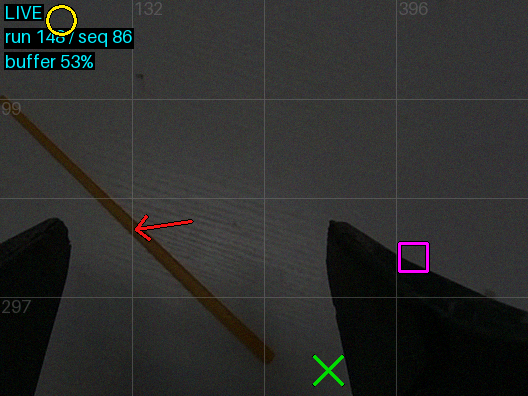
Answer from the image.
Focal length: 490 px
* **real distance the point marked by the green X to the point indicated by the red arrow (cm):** 11
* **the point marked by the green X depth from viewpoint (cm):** 23
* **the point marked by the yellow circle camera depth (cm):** 25
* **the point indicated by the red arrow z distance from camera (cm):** 23
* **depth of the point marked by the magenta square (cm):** 25
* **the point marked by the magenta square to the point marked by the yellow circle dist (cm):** 22
